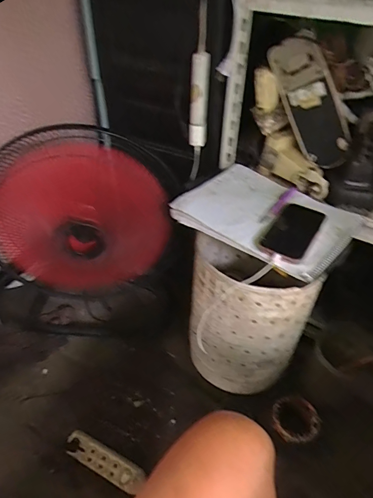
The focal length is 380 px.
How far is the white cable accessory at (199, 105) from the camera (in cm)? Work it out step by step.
Edges: (201, 51), (196, 146)
Real span: about 19.5 cm
Apparent span = sqrt((201 - 196)^2 + (146 - 51)^2) = 95 px
Distance = focal length * real span / apparent span = 380 * 19.5 / 95 = 78.0 cm
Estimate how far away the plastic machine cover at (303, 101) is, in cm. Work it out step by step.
Edges: (287, 37), (337, 167)
Real span: about 28.5 cm
Apparent span = sqrt((337 - 287)^2 + (167 - 37)^2) = 139 px
Distance = focal length * real span / apparent span = 380 * 28.5 / 139 = 77.9 cm
